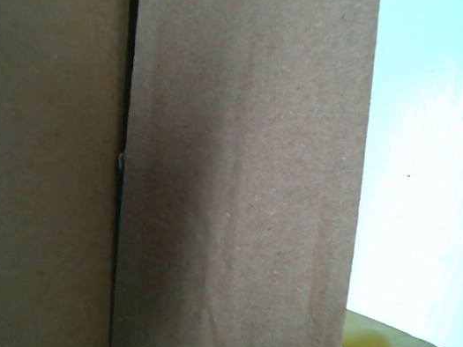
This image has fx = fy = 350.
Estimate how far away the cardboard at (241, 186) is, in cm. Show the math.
Physical span: about 4.4 cm
Opposite edges: (125, 175), (358, 197)
Span in the image = sqrt((358 - 125)^2 + (197 - 175)^2) = 234 px
Depth = focal length * physical span / span in the image = 350 * 4.4 / 234 = 6.6 cm
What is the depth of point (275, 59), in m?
0.062
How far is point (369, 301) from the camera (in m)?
0.152
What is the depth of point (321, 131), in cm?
6.4
